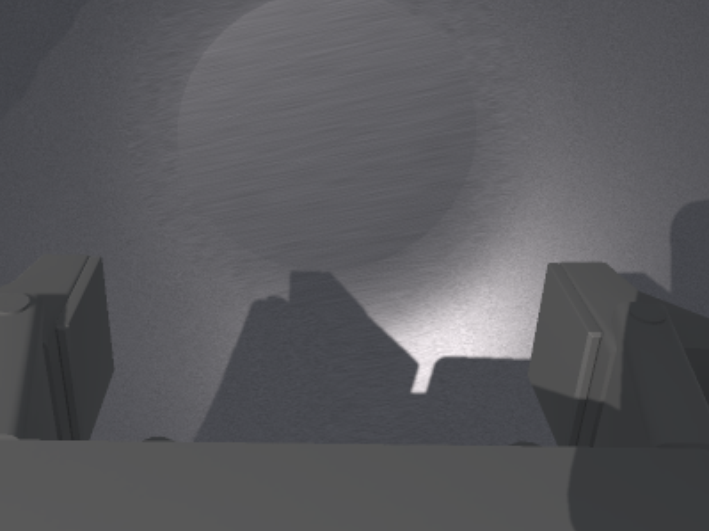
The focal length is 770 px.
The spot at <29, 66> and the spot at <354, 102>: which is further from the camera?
the spot at <354, 102>
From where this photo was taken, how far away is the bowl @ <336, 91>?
0.176 m
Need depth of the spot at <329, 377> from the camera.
0.205 m
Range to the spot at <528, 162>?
0.186 m
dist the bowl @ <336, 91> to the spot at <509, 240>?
0.058 m
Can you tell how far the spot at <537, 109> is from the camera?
0.179 m
